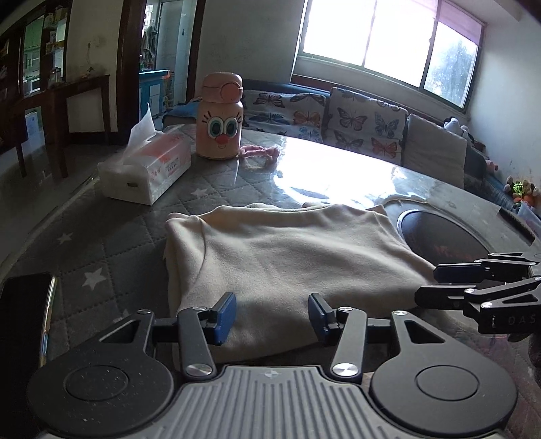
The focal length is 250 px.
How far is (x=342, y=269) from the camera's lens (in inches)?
8.45

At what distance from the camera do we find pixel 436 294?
162mm

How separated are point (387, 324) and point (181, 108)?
155.5 cm

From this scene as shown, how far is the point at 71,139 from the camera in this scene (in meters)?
2.062

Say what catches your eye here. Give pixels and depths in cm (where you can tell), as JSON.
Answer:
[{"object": "garment", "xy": [291, 257], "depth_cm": 22.2}, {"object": "tissue box", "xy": [146, 169], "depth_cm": 25.7}, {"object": "quilted table", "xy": [111, 243], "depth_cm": 22.8}, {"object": "phone", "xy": [23, 324]}, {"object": "lidded pink bottle", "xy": [221, 119], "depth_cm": 37.0}]

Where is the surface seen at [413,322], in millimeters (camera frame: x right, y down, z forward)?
(54, 33, 81)

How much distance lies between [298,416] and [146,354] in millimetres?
47

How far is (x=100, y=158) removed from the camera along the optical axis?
1.866 m

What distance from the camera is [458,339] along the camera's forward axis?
0.196 meters

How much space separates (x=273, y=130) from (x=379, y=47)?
180.0cm

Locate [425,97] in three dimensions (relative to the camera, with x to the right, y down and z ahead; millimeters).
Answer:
(1679, -1547, 2079)

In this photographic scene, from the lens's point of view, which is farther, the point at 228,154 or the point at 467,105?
the point at 467,105

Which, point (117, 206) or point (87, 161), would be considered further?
point (87, 161)

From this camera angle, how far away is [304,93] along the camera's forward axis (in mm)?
1592

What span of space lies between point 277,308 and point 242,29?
6.981 feet

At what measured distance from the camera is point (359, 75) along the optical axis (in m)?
2.079

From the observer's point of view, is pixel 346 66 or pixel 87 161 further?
pixel 346 66

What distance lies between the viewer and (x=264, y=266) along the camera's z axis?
0.212 m
